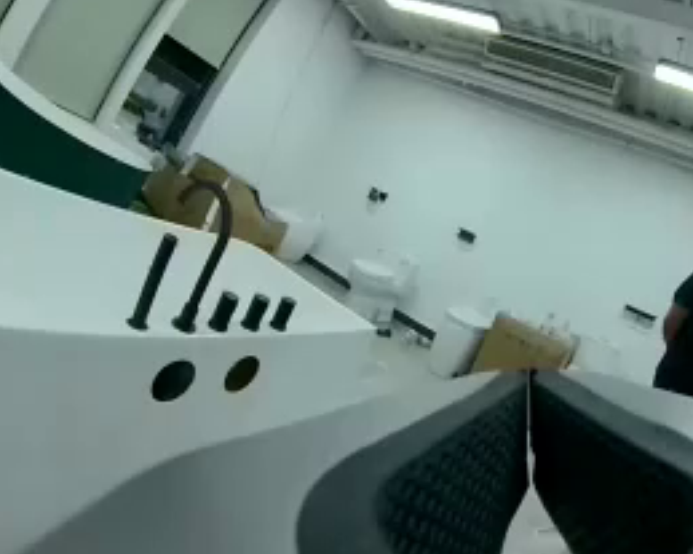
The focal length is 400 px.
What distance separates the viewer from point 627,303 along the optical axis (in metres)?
2.894

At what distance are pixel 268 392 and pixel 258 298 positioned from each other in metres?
0.297

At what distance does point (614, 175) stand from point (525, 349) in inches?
72.70

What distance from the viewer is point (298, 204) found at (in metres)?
5.101

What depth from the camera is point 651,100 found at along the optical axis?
2.596 metres

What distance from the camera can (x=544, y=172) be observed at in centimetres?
336.0

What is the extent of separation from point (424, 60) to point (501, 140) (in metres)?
1.205

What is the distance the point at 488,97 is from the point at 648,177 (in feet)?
6.182

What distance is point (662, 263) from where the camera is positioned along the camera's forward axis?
271.9 cm

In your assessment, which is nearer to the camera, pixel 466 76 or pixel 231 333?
pixel 231 333

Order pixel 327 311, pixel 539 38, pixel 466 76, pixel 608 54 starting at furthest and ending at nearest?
pixel 466 76 > pixel 539 38 > pixel 608 54 > pixel 327 311

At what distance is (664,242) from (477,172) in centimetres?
193.3

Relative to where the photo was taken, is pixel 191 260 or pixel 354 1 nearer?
pixel 191 260

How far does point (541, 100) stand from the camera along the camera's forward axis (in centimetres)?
302.6

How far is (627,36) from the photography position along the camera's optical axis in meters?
2.019

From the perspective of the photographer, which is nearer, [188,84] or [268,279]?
[268,279]

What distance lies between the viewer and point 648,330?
2.778 m

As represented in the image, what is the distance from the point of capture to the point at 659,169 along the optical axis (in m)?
2.731

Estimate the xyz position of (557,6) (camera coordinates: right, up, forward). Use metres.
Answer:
(1.409, 1.966, 2.206)

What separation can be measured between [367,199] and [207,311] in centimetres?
354.9

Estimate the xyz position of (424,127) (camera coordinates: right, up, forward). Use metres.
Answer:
(0.762, 1.595, 4.134)

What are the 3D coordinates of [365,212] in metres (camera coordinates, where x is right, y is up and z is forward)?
(0.185, 0.683, 4.470)

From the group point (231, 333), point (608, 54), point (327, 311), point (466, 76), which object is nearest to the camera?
point (231, 333)
